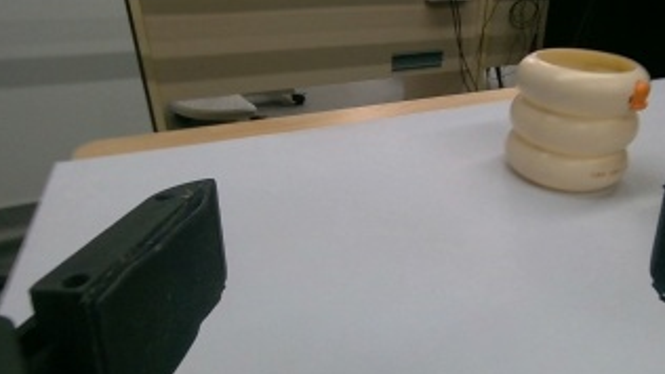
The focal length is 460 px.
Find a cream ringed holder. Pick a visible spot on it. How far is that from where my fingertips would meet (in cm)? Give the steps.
Where the fingertips would meet: at (427, 198), depth ~ 11.4 cm
Cream ringed holder: at (575, 122), depth ~ 34.5 cm
Forward = object depth - fingertip depth = 34.5 - 11.4 = 23.1 cm
Right of the fingertips ~ 13.2 cm
Down from the fingertips ~ -4.2 cm
Straight-line distance = sqrt(forward**2 + right**2 + down**2) = sqrt(23.1**2 + 13.2**2 + (-4.2)**2) = 26.9 cm
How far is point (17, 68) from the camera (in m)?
1.17
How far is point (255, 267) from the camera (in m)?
0.28
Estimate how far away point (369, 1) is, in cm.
151.6
